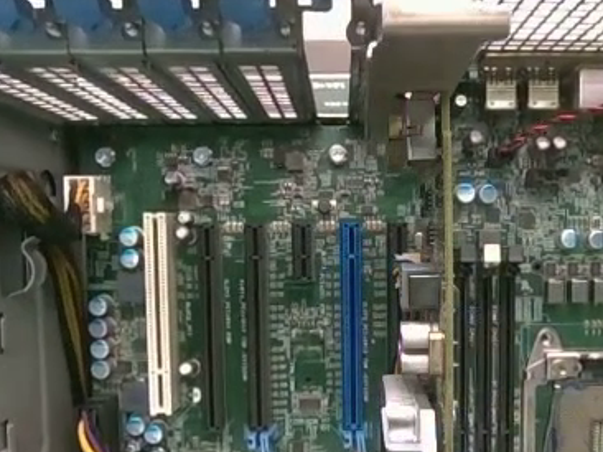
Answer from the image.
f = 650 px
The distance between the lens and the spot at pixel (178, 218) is 11.1 inches.
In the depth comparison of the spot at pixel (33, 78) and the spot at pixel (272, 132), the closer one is the spot at pixel (33, 78).
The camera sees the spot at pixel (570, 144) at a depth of 11.0 inches.
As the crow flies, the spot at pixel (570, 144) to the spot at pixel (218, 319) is 6.8 inches.
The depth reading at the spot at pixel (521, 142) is 10.9 inches.
